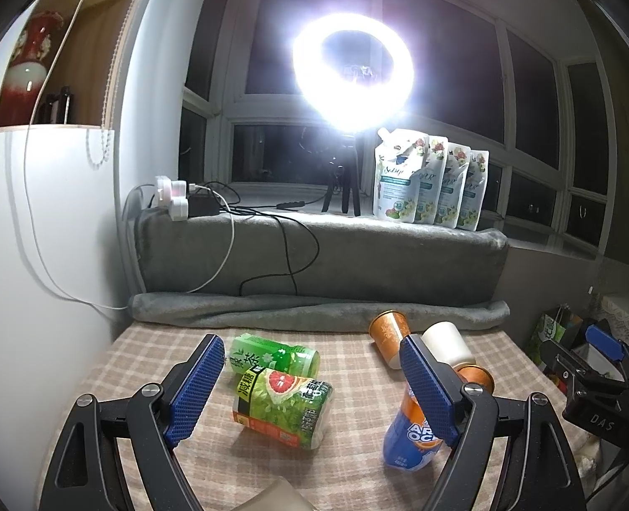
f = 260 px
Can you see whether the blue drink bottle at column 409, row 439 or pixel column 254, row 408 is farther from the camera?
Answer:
pixel column 254, row 408
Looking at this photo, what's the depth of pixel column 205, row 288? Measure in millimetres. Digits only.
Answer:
474
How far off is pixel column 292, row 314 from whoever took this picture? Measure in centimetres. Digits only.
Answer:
45.2
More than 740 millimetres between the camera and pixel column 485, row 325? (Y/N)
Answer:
N
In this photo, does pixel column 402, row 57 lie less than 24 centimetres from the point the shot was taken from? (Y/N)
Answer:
N
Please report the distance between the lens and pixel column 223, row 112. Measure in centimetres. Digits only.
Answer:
99.6
